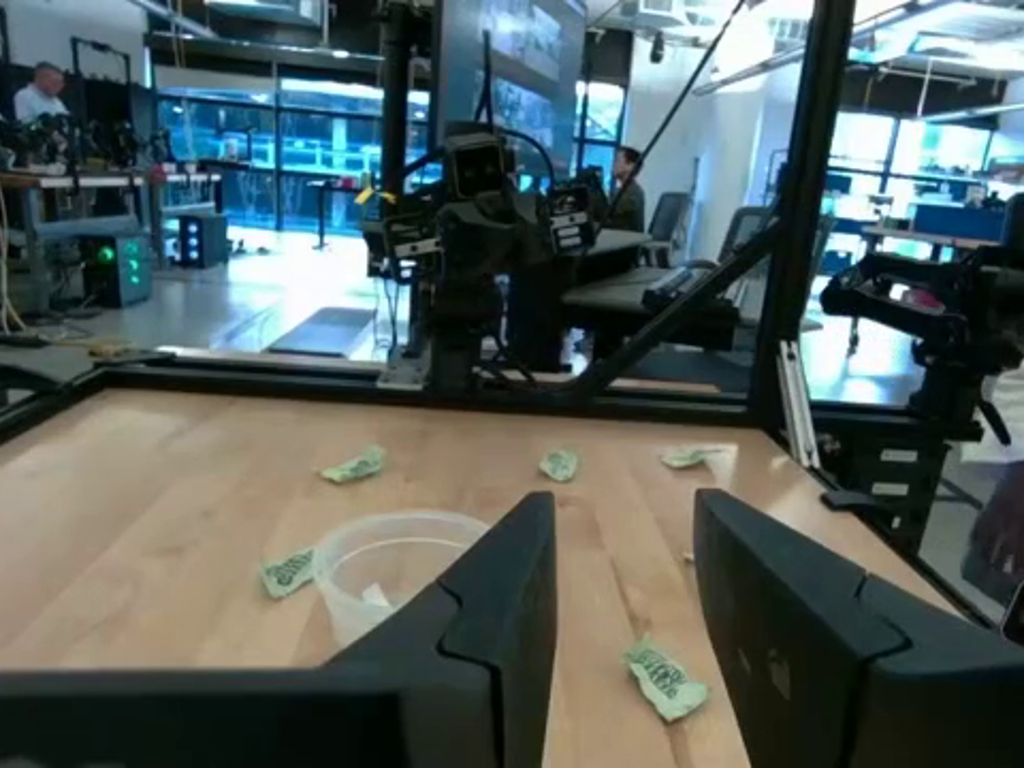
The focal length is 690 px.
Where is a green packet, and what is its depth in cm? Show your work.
Position in the image: (675, 694)
Opposite edges: (631, 648), (693, 710)
Size in the image = √((693 − 631)² + (710 − 648)²) = 88 px
True size ≈ 4.9 cm
Depth = focal length × true size / size in the image = 690 × 4.9 / 88 = 38.4 cm
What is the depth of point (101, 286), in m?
4.103
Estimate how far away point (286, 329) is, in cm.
357.8
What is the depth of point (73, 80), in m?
4.230
